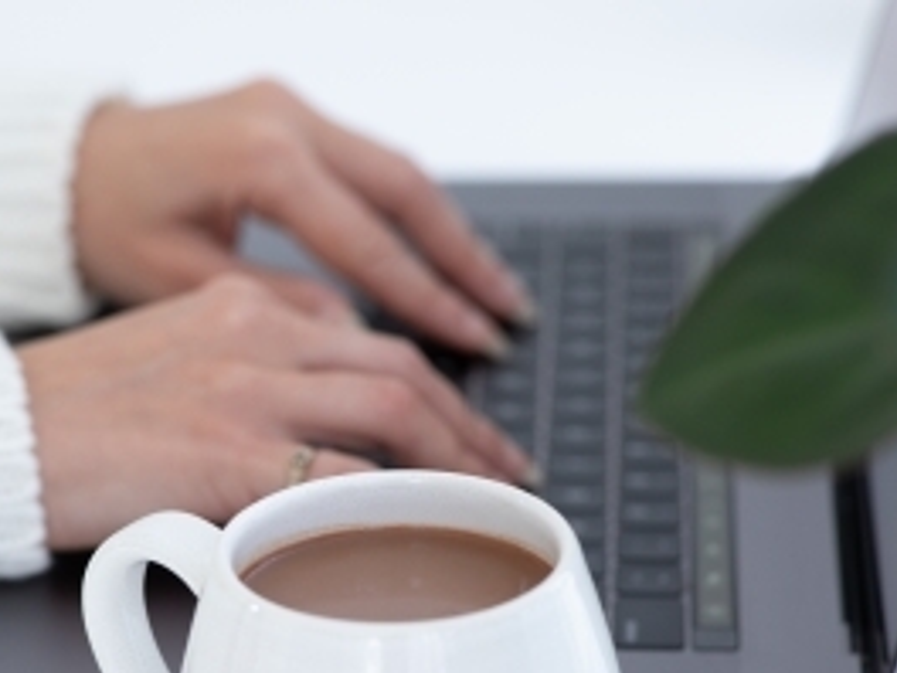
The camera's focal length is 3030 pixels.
* **larger camera distance the green plant leaf at [820, 311] or the laptop keyboard at [603, 433]:** The laptop keyboard.
